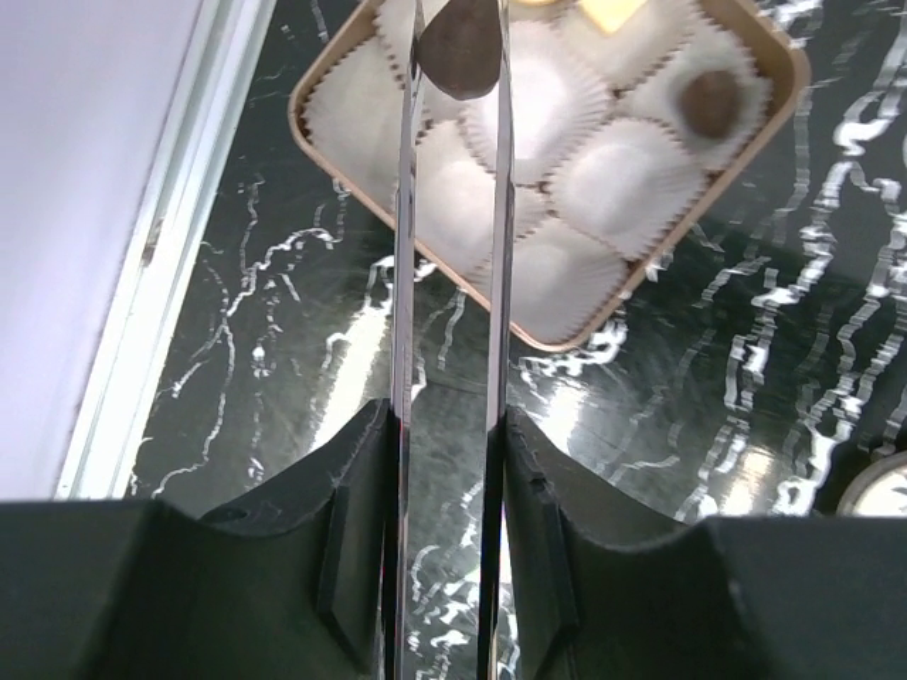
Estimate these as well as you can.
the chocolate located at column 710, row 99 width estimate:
1.2 inches.
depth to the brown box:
10.0 inches.
